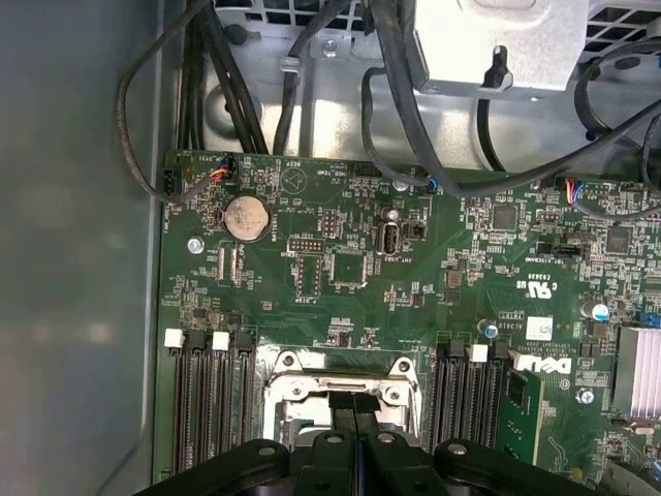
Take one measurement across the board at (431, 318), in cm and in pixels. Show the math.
Real size ≈ 23.7 cm
Edge pixels: (159, 315), (635, 321)
Size in pixels = √((635 − 159)² + (321 − 315)²) = 476 px
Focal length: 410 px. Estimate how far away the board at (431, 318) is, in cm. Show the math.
Depth = focal length × real size / size in pixels = 410 × 23.7 / 476 = 20.4 cm
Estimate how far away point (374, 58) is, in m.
0.208
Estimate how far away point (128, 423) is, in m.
0.177
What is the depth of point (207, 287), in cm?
19.5
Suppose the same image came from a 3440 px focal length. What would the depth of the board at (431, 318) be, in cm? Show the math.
Depth = focal length × real size / size in pixels = 3440 × 23.7 / 476 = 171.3 cm
